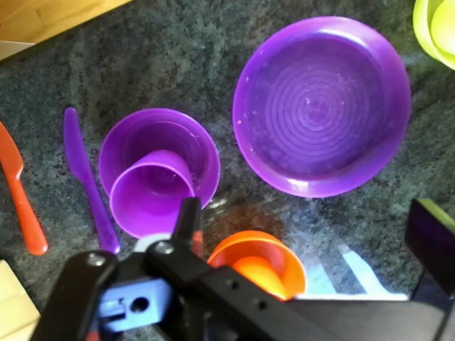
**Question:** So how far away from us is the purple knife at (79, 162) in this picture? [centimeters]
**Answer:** 41.7 centimeters.

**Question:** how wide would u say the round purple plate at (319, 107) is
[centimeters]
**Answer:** 18.6 centimeters.

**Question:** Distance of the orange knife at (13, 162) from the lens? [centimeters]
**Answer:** 41.5 centimeters.

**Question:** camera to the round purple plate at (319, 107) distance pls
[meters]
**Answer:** 0.412 meters.

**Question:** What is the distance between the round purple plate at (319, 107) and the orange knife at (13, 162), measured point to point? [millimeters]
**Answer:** 337 millimeters.

